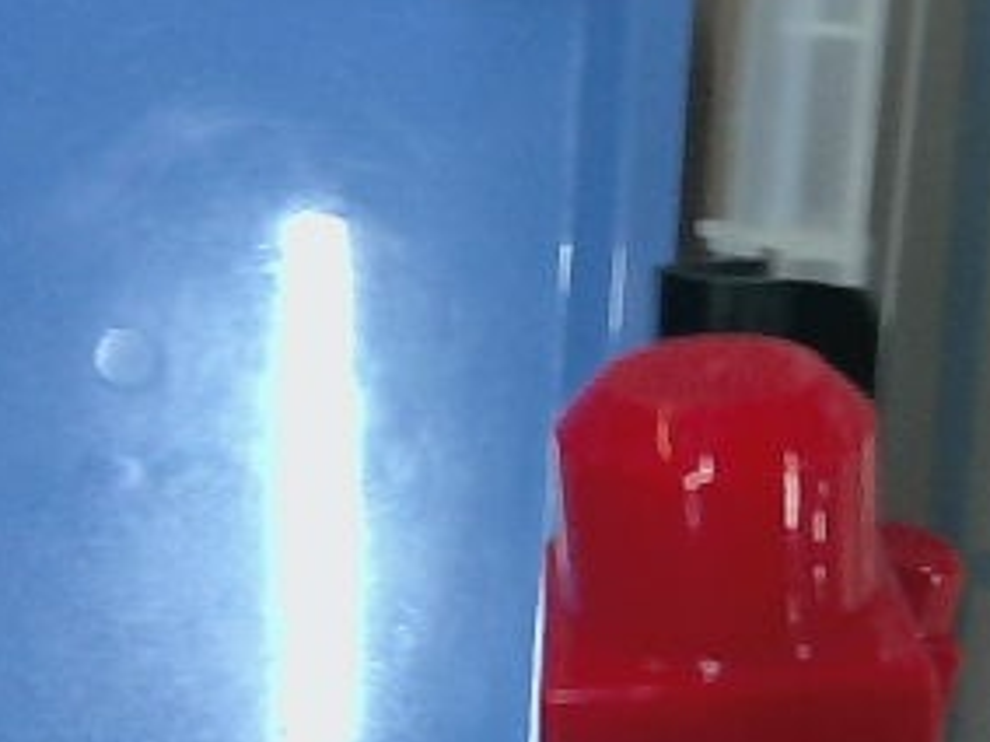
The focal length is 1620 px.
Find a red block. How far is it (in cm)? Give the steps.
Location: (753, 659)
Opposite edges: (543, 713), (938, 739)
Apparent span = √((938 - 543)² + (739 - 713)²) = 396 px
Physical span ≈ 3.3 cm
Distance = focal length × physical span / apparent span = 1620 × 3.3 / 396 = 13.5 cm
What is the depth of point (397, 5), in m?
0.383
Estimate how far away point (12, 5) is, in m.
0.385
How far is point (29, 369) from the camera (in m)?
0.401
